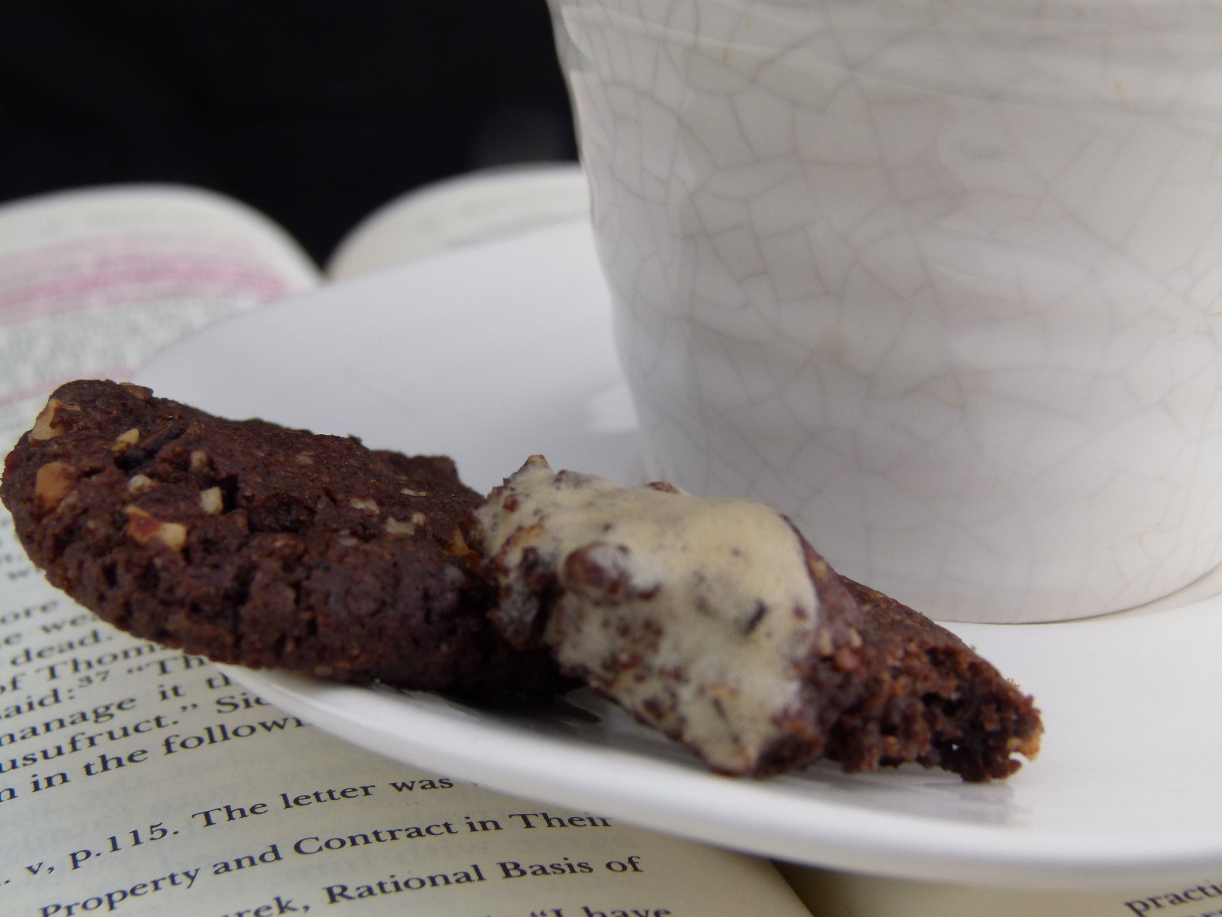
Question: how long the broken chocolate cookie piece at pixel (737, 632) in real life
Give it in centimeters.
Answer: Approximately 6.0cm.

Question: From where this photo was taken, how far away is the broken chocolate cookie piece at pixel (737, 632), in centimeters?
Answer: Approximately 16.7cm.

